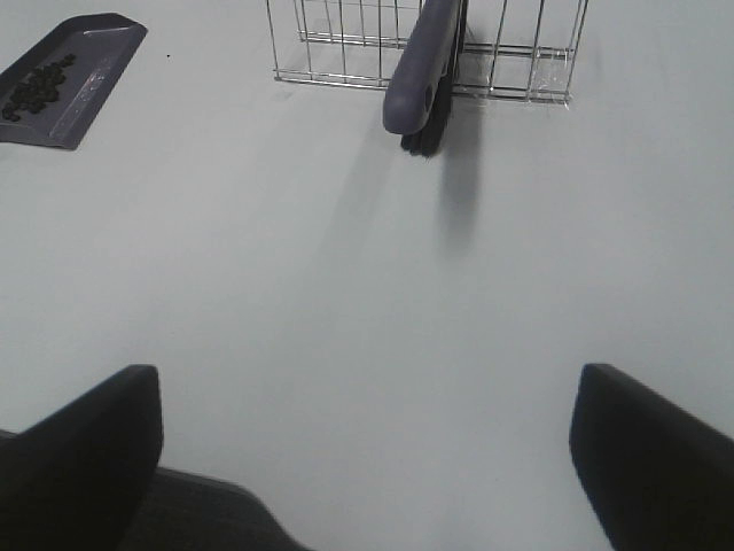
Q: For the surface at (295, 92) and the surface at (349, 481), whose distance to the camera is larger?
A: the surface at (295, 92)
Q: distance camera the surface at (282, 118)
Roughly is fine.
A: about 56 cm
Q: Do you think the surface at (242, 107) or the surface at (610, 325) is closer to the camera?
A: the surface at (610, 325)
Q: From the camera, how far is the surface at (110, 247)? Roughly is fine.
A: about 46 cm
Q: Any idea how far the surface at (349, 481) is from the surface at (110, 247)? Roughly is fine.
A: about 27 cm
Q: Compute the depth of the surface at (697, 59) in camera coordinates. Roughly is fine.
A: about 60 cm
